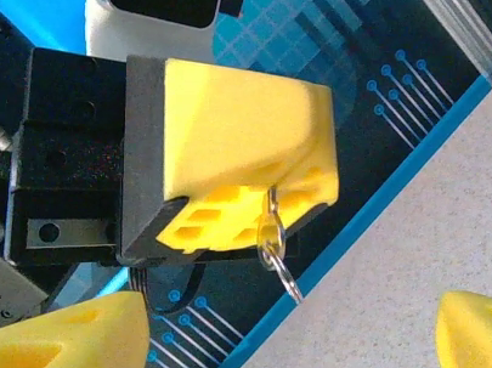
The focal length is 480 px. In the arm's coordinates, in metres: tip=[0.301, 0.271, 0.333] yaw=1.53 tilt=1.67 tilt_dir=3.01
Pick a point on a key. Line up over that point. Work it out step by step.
Key: pixel (280, 249)
Where the gripper would land: below the image
Gap right in the image ≈ -0.002 m
Gap up in the image ≈ 0.025 m
Image right, in the arm's axes = (cos(yaw), sin(yaw)) = (cos(1.53), sin(1.53)) = (0.041, 0.999)
Image up, in the arm's axes = (-sin(yaw), cos(yaw)) = (-0.999, 0.041)
Move = gap right · image right + gap up · image up = -0.002 · (0.041, 0.999) + 0.025 · (-0.999, 0.041) = (-0.025, -0.001) m
Target = tip + move = (0.301, 0.271) + (-0.025, -0.001) = (0.276, 0.270) m
Distance to move = √((-0.025)² + (-0.001)²) = 0.025 m
Lined up before moving (within 0.02 m)? 0.025 ≥ 0.02, so no
